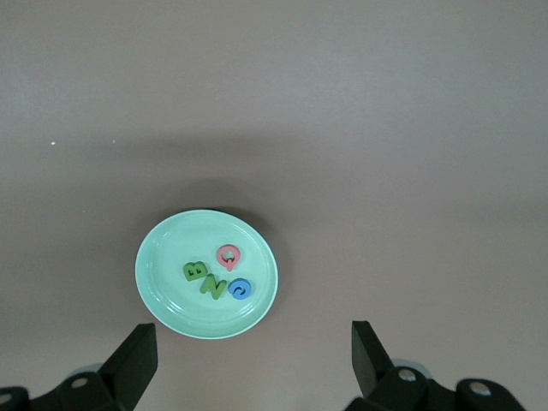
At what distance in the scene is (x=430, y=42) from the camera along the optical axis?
0.402m

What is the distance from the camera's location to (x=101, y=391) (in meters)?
0.099

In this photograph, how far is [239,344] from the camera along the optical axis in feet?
1.697

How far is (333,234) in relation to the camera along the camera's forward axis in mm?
468

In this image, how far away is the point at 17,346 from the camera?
1.706ft

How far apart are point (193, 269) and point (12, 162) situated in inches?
11.12

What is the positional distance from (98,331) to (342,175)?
0.441 meters

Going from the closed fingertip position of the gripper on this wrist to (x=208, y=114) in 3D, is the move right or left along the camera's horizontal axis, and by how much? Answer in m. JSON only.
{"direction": "left", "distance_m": 0.076}

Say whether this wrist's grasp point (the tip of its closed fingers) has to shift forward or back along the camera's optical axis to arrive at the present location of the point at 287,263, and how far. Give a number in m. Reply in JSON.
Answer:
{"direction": "forward", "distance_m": 0.316}

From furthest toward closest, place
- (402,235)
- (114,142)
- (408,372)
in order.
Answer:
(402,235), (114,142), (408,372)

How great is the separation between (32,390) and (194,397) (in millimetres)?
267

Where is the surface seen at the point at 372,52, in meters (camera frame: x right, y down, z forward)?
(0.118, -0.190, 0.406)

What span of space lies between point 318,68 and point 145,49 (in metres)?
0.214

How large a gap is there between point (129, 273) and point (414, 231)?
0.417 m

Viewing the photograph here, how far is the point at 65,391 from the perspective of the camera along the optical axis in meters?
0.099

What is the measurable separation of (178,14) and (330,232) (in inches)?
13.30

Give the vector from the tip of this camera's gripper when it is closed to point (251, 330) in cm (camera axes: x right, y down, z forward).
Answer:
(-2.7, 13.2, 34.7)

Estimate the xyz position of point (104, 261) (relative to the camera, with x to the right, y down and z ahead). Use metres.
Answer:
(-0.251, 0.080, 0.481)

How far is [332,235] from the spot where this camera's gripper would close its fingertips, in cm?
31.9

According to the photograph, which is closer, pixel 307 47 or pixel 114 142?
pixel 307 47

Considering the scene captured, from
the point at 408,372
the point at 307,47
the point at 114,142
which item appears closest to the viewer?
the point at 408,372

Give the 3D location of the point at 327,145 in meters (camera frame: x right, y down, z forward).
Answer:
(0.068, -0.080, 0.436)

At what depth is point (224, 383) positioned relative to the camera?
53.6cm

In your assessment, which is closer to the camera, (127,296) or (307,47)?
(307,47)

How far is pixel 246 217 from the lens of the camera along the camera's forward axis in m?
0.463

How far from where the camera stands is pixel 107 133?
43.3cm

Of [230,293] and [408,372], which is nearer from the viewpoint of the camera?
[408,372]
